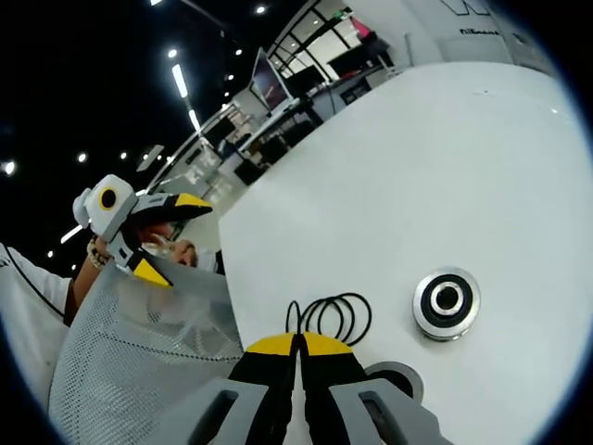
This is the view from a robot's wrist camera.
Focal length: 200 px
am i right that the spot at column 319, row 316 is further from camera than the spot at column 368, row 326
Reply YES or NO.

YES

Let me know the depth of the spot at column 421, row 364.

about 7.8 cm

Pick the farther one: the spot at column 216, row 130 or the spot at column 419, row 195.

the spot at column 216, row 130

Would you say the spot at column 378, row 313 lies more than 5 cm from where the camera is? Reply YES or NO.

YES

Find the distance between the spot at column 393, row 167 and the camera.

about 20.9 cm

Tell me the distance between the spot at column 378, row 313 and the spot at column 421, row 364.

about 4.9 cm

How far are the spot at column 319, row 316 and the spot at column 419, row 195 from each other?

about 14.4 cm

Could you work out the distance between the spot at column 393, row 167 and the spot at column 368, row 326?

about 18.5 cm

